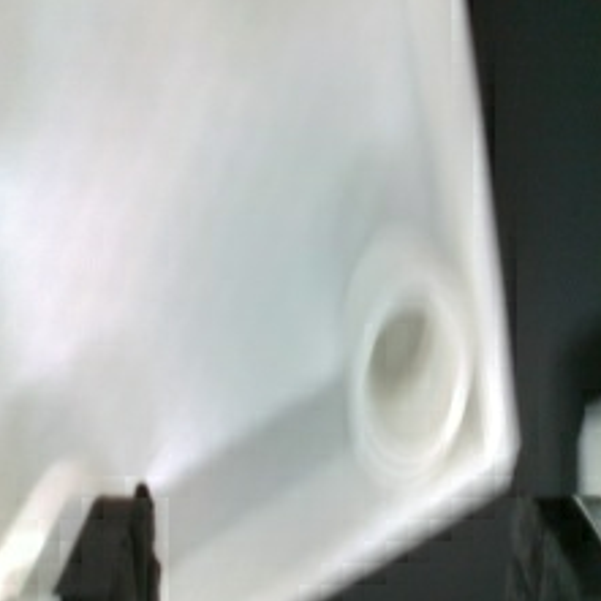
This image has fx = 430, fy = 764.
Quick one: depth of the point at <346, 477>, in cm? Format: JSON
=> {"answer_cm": 16.9}
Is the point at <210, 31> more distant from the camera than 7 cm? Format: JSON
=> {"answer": true}
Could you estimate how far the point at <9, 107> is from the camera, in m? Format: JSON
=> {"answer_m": 0.138}
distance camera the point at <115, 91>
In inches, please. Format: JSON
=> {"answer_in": 5.5}
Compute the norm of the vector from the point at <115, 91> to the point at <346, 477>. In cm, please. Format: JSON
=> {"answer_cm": 11.4}
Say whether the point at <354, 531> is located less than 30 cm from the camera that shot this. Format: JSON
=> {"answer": true}
